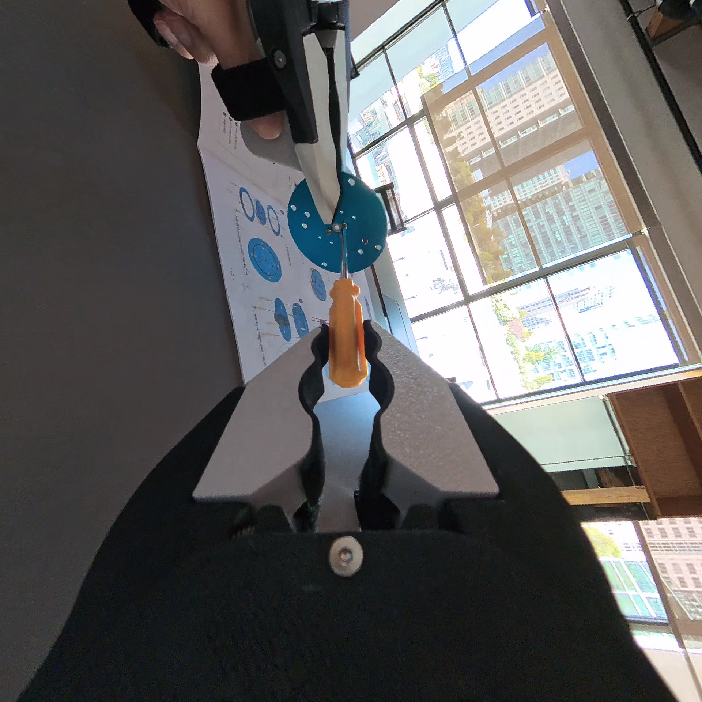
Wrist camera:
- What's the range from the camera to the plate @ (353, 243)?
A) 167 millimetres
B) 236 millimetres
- B
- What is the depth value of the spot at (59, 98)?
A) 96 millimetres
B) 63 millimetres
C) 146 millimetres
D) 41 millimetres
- C
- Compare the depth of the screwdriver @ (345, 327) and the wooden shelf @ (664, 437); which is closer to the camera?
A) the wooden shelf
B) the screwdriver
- B
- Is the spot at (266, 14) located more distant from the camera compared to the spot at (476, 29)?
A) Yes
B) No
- B
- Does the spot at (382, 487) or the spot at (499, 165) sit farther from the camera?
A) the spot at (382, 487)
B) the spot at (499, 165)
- B
